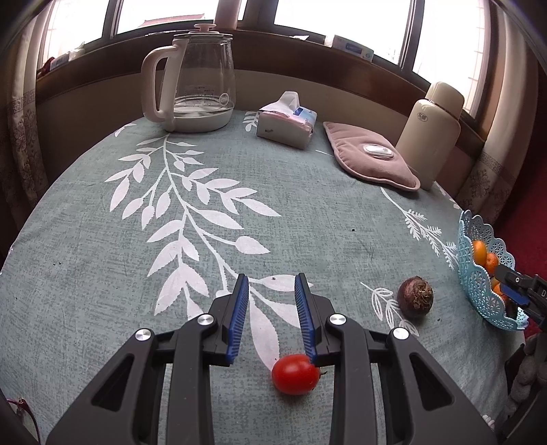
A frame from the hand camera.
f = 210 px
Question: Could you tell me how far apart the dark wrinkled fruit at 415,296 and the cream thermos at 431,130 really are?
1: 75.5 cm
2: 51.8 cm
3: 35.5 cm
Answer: 3

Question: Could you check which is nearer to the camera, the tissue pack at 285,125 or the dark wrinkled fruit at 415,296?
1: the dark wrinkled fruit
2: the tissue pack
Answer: 1

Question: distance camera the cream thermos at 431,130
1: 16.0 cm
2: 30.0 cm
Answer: 2

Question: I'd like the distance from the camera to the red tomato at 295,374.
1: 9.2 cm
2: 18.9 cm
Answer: 1

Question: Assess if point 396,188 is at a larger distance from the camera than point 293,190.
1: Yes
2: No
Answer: 1

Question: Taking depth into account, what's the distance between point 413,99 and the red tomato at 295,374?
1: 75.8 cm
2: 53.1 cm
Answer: 1

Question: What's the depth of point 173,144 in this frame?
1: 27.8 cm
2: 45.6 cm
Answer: 1

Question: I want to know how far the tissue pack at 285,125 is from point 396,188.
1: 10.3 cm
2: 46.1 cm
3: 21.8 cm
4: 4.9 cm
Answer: 3

